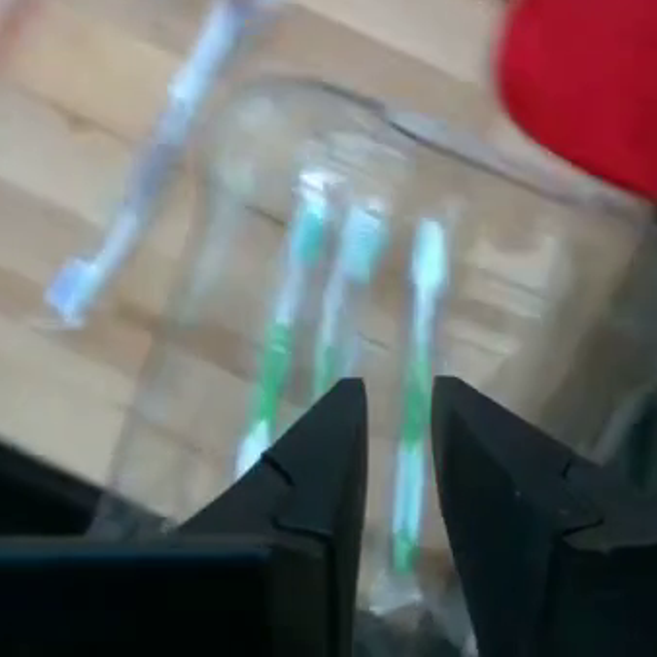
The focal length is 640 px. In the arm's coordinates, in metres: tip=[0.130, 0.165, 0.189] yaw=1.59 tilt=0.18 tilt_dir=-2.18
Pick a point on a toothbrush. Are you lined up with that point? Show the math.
Toothbrush: at (428, 261)
Spot straight below the gripper: (435, 236)
Error right in the image: about -0.002 m
Error up in the image: about -0.011 m
Image right, in the arm's axes = (cos(yaw), sin(yaw)) = (cos(1.59), sin(1.59)) = (-0.019, 1.000)
Image up, in the arm's axes = (-sin(yaw), cos(yaw)) = (-1.000, -0.019)
Move = error right * image right + error up * image up = -0.002 * (-0.019, 1.000) + (-0.011) * (-1.000, -0.019) = (0.011, -0.002) m
New position = tip + move = (0.130, 0.165) + (0.011, -0.002) = (0.141, 0.163) m
Length of the move = sqrt(0.011^2 + (-0.002)^2) = 0.011 m
Lined up (within 0.02 m)? 0.011 < 0.02, so yes
